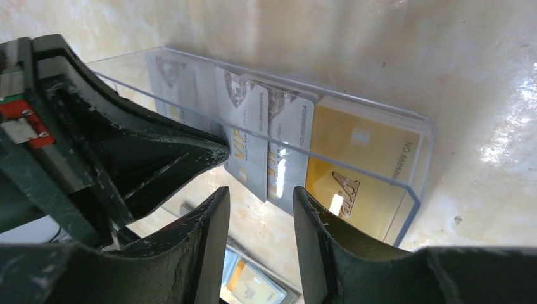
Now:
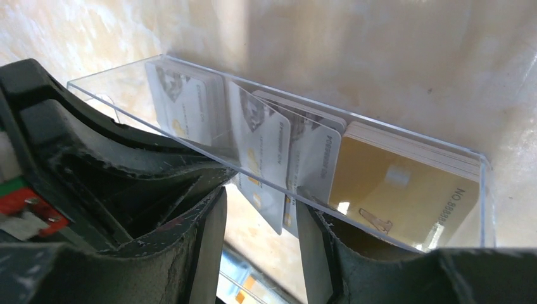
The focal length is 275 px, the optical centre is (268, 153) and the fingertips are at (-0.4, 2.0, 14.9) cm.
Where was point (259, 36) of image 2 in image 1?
[246, 26]
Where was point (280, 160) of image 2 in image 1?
[261, 129]
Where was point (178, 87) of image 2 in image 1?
[175, 74]
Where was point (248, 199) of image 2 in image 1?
[235, 176]
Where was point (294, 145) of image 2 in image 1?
[275, 118]
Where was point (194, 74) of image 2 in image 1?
[189, 61]
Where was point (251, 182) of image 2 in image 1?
[237, 157]
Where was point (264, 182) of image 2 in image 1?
[248, 154]
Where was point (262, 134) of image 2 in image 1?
[245, 108]
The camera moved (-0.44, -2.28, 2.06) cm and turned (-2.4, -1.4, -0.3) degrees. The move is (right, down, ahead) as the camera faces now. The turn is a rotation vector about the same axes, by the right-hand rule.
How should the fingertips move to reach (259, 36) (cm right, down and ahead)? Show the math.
In image 1: (246, 26)
Lens distortion: small
With the camera's turn undone = (246, 26) rotated by (2.4, 1.4, 0.3) degrees = (253, 12)
Parallax in y = 12 − 36 = -24 px
Pixels from centre = 12 − 153 = -141 px
Depth = (focal length × move down − pixels from centre × move ahead) ÷ parallax = (275 × (-2.28) − (-141) × 2.06) ÷ (-24) = (-627 − (-290.46)) ÷ (-24) = -336.54 ÷ (-24) = 14.0 cm
Right of the camera = (x − centre x) × depth ÷ focal length = (259 − 268) × 14.0 ÷ 275 = -0.5 cm
Down from the camera = (y − centre y) × depth ÷ focal length = (36 − 153) × 14.0 ÷ 275 = -6.0 cm
From the fingertips = (right, down, depth) − fingertips = (-0.5, -6.0, 14.0) − (-0.4, 2.0, 14.9) = (-0.1, -8.0, -0.9) cm
Between the fingers? no
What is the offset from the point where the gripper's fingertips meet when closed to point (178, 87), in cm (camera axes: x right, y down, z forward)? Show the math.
In image 1: (175, 74)
Lens distortion: small
With the camera's turn undone = (175, 74) rotated by (2.4, 1.4, 0.3) degrees = (182, 62)
Parallax in y = 62 − 87 = -25 px
Pixels from centre = 62 − 153 = -91 px
Depth = (focal length × move down − pixels from centre × move ahead) ÷ parallax = (275 × (-2.28) − (-91) × 2.06) ÷ (-25) = (-627 − (-187.46)) ÷ (-25) = -439.54 ÷ (-25) = 17.6 cm
Right of the camera = (x − centre x) × depth ÷ focal length = (178 − 268) × 17.6 ÷ 275 = -5.8 cm
Down from the camera = (y − centre y) × depth ÷ focal length = (87 − 153) × 17.6 ÷ 275 = -4.2 cm
From the fingertips = (right, down, depth) − fingertips = (-5.8, -4.2, 17.6) − (-0.4, 2.0, 14.9) = (-5.4, -6.2, 2.7) cm
Between the fingers? no
